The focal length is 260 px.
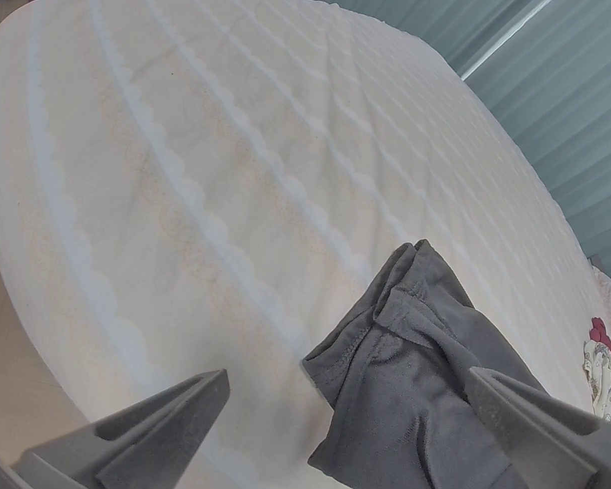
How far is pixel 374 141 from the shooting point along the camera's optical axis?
0.980ft

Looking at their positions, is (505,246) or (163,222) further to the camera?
(505,246)

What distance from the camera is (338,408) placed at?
133mm

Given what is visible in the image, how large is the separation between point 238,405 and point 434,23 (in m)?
1.78

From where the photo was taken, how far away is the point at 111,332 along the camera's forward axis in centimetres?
11.7

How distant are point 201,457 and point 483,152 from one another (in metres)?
0.73

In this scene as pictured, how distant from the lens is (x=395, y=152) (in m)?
0.31

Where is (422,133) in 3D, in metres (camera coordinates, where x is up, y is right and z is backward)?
(0.187, 0.189, -0.385)

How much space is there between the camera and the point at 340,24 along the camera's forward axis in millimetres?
490

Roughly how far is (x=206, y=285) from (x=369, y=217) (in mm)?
152

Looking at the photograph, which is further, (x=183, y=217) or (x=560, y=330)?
(x=560, y=330)

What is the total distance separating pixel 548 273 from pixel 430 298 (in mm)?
504

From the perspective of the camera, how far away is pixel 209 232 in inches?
6.46

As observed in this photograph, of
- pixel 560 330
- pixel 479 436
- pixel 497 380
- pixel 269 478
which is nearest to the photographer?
pixel 497 380

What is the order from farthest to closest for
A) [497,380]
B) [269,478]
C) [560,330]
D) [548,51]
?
[548,51] → [560,330] → [269,478] → [497,380]

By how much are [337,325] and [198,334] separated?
8.8 cm

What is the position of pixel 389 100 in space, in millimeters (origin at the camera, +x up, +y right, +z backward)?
(241, 134, -385)

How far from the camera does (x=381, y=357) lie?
0.16 meters

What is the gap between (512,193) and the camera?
51.1 cm

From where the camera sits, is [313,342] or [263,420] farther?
[313,342]

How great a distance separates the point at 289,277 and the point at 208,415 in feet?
0.34

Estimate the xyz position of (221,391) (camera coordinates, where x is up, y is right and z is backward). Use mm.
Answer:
(-58, -35, -94)

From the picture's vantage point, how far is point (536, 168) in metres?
1.10
